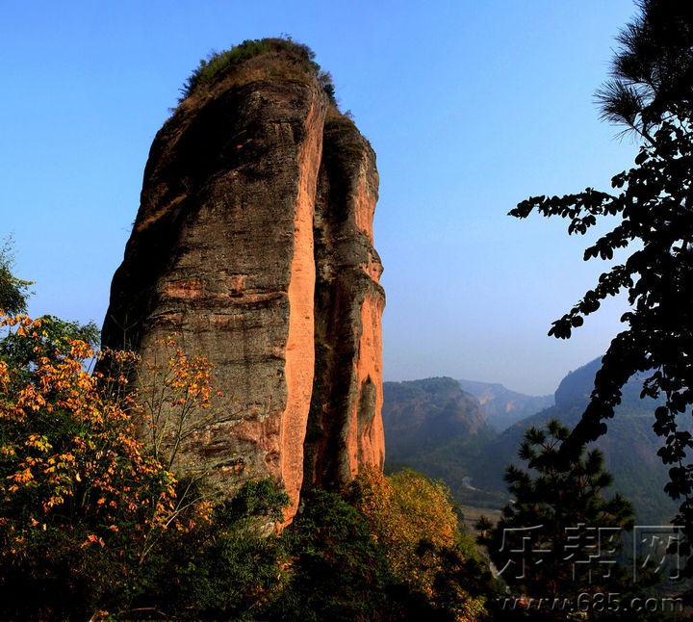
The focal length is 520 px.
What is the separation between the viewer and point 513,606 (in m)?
9.17

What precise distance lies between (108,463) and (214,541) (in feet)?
11.0

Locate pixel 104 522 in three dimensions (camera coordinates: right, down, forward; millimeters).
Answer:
(-4852, 4234, 10453)

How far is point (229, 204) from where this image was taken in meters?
16.5

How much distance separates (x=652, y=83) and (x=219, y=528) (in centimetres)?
1226

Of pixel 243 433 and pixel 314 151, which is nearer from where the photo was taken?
pixel 243 433

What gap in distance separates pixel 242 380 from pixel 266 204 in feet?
18.8

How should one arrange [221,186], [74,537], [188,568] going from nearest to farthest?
[74,537]
[188,568]
[221,186]

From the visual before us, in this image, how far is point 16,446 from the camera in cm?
928

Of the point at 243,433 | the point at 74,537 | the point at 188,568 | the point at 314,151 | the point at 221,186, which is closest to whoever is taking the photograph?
the point at 74,537

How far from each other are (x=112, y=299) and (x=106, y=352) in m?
5.60

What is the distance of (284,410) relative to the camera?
1484 centimetres

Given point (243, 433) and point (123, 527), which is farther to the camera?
point (243, 433)

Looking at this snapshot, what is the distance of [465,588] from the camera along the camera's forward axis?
10852 millimetres

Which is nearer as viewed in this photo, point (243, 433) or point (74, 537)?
point (74, 537)

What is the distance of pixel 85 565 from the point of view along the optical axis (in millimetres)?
9312

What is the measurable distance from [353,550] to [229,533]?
470 centimetres

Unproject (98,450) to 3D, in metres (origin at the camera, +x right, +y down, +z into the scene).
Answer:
(-4.99, 2.80, 10.51)

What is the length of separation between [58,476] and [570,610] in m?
9.31

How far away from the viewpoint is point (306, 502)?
716 inches

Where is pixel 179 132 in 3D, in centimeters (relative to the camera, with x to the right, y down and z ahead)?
(-700, -748, 2186)

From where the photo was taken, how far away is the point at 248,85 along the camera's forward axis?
19.1 meters

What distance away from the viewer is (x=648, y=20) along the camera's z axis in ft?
19.8
